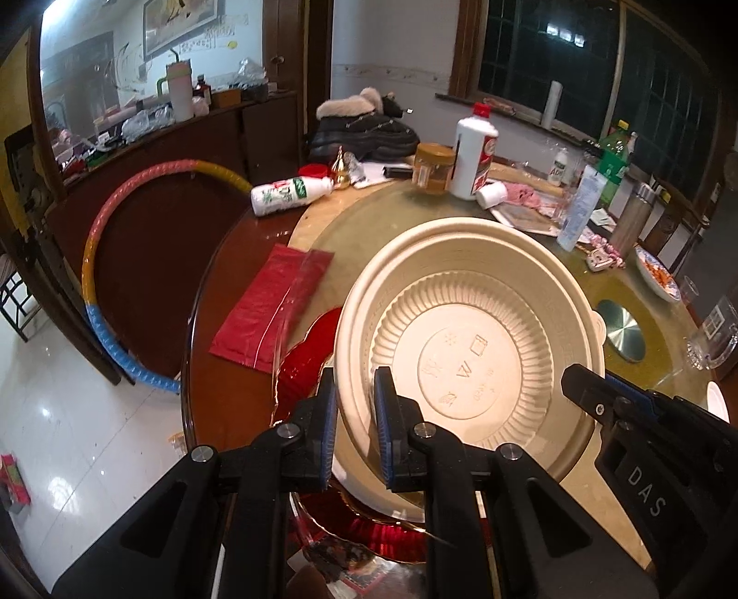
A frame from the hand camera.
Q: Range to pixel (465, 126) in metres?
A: The camera's distance to pixel (465, 126) comes out to 0.398 m.
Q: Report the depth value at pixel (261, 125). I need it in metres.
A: Pixel (261, 125) is at a depth of 1.105 m.
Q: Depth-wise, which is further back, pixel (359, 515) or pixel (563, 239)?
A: Between pixel (563, 239) and pixel (359, 515), the one that lies farther from the camera is pixel (563, 239).
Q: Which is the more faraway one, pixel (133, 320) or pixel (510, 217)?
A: Comparing pixel (133, 320) with pixel (510, 217), the object at greater depth is pixel (133, 320).
